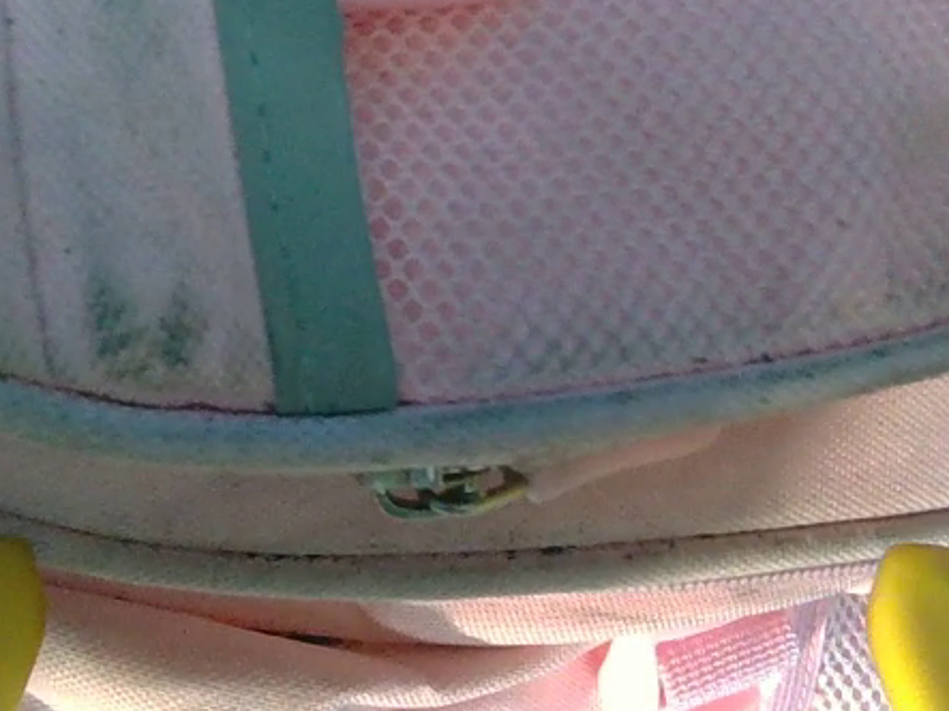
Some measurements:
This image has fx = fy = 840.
Prompt: is it lined up with the bag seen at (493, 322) within 0.019 m or not
Response: no

